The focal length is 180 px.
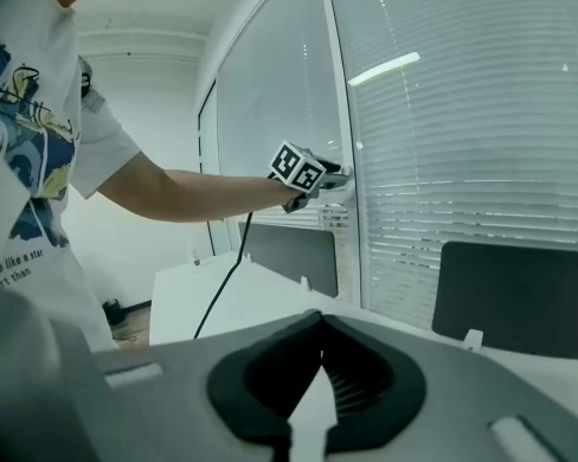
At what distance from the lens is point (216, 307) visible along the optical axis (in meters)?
0.67

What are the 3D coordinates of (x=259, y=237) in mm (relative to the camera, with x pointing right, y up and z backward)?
(-157, -35, -978)

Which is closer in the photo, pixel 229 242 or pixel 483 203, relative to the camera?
pixel 483 203

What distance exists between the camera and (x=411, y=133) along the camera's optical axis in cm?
32.4

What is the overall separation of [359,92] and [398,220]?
38.3 centimetres

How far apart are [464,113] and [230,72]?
1.51 m

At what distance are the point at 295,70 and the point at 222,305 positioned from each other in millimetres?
970

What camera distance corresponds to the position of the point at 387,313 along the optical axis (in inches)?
17.96

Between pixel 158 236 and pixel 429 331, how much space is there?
262.8 cm

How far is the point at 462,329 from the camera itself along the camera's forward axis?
259 millimetres

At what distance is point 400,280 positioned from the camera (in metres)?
0.41

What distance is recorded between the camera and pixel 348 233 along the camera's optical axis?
52.4 cm

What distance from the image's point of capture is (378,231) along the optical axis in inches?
17.69

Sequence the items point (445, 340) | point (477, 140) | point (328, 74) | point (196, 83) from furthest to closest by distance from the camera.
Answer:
1. point (196, 83)
2. point (328, 74)
3. point (445, 340)
4. point (477, 140)

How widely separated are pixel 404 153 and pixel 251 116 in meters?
0.84

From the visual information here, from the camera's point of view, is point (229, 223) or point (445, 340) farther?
point (229, 223)

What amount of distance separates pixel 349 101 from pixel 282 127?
0.34 m

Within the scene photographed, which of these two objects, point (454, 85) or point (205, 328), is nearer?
point (454, 85)

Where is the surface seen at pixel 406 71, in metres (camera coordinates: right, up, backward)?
(0.269, 0.397, -0.286)

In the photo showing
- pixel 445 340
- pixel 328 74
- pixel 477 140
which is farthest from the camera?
pixel 328 74

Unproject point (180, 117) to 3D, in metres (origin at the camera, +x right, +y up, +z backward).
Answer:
(-1.489, 1.456, -2.029)

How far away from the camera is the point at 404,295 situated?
409 millimetres

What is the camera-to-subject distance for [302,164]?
1.017 ft
